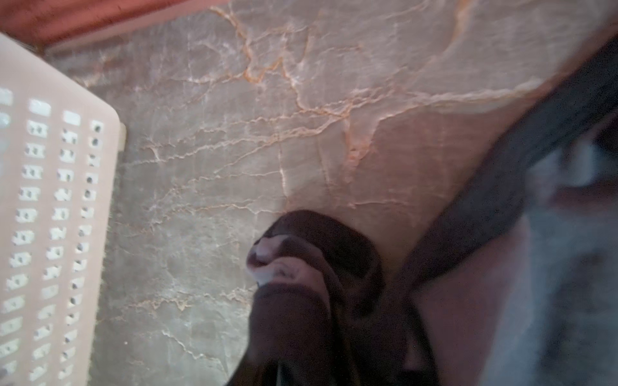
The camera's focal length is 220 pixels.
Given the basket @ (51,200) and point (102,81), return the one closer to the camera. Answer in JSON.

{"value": "basket @ (51,200)"}

